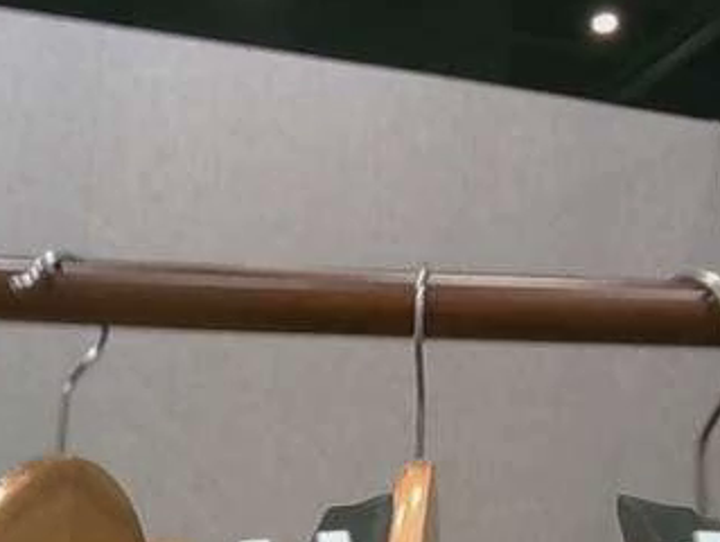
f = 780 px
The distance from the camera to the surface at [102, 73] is 181.8 cm.
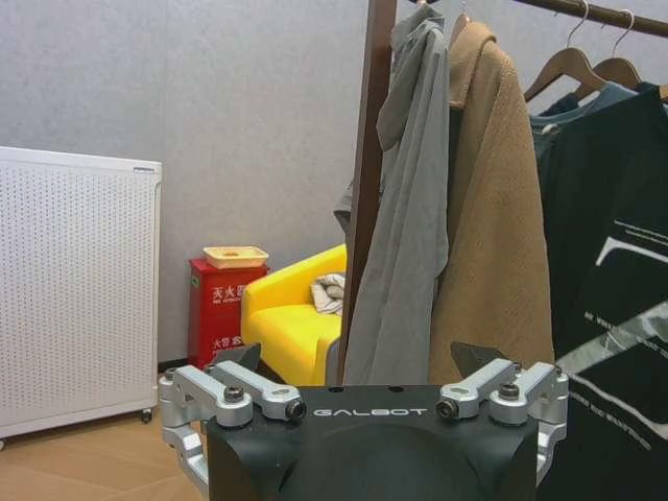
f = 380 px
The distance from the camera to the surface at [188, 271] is 203.6 cm.
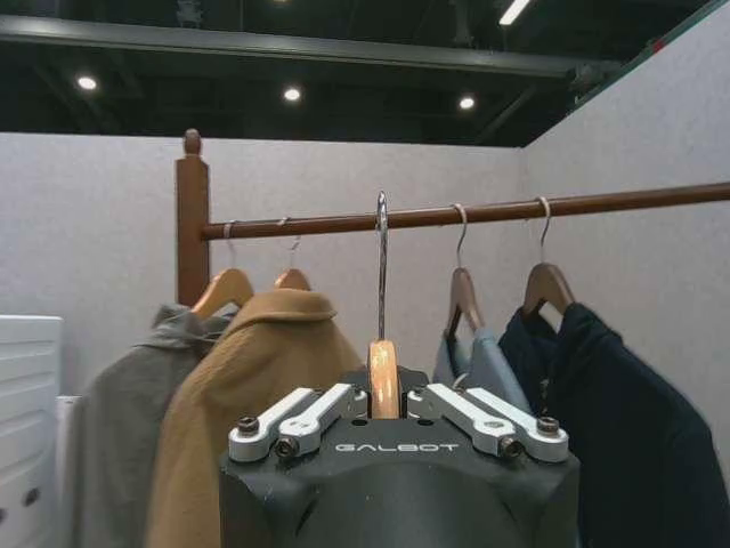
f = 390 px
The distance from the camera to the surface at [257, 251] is 199.5 cm.
